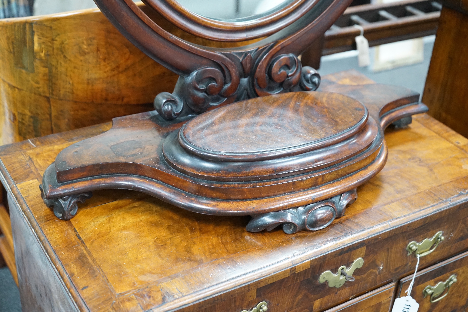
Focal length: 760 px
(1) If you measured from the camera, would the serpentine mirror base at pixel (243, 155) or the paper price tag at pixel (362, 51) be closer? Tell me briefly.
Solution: The serpentine mirror base, I think.
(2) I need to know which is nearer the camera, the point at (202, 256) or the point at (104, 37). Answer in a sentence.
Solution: That would be the point at (202, 256).
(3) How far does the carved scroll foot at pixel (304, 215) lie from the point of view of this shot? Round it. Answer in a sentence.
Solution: It's 4 feet away.
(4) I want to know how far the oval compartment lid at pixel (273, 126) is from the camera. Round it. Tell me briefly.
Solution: 4 feet, roughly.
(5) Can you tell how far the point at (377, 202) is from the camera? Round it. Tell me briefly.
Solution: 4 feet from the camera.
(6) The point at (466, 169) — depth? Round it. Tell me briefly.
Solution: Approximately 4 feet.
